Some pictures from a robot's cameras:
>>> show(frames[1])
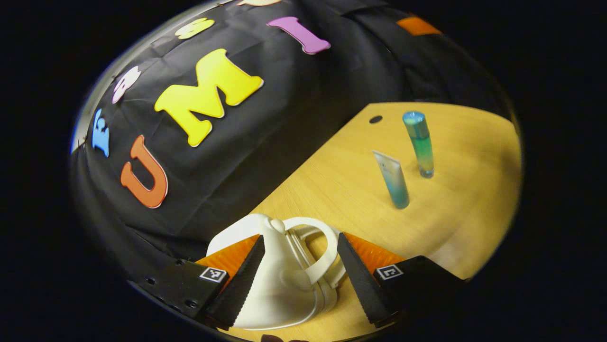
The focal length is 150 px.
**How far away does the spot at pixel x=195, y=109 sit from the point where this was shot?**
36.0 centimeters

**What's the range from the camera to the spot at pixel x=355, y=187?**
32.4 centimeters

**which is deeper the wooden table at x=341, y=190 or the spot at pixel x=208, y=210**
The spot at pixel x=208, y=210

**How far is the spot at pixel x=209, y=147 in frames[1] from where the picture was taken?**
42.6 centimeters

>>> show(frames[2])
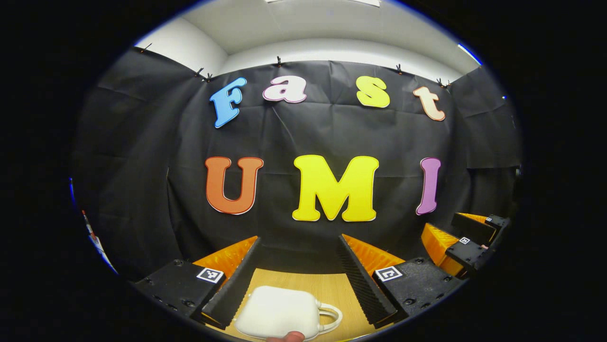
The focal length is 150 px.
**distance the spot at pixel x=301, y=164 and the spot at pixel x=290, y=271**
55.9 centimeters

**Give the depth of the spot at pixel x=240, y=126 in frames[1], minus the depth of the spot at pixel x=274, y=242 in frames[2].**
-12.1 centimeters

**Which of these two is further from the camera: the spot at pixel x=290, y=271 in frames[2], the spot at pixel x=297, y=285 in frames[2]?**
The spot at pixel x=290, y=271 in frames[2]

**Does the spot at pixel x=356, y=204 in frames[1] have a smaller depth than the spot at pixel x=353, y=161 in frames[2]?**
Yes

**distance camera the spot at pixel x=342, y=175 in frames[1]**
38.0 centimeters

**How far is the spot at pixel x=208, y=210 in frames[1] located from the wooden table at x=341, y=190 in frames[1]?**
50.2 centimeters

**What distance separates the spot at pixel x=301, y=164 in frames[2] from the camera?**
57.3 centimeters

